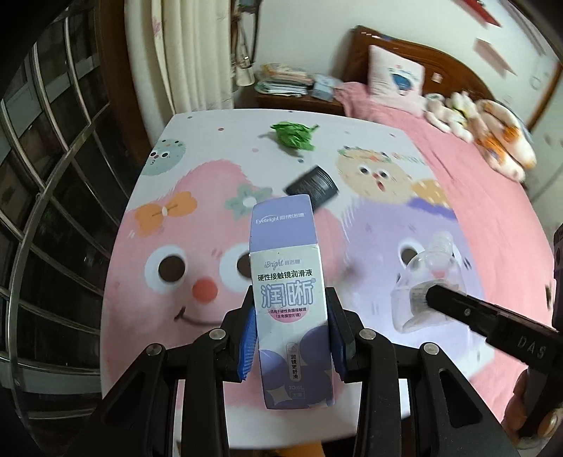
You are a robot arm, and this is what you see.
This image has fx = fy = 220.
> Report the depth value at the spot at pixel 118,194. Use cm. A rough figure will do.
60 centimeters
> Distance, the spot at pixel 360,126 to the spot at pixel 399,143 (cm)? A rough figure will do.
13 centimeters
> Determine whether the spot at pixel 399,143 is positioned farther from the camera than the spot at pixel 318,102. True or false?
false
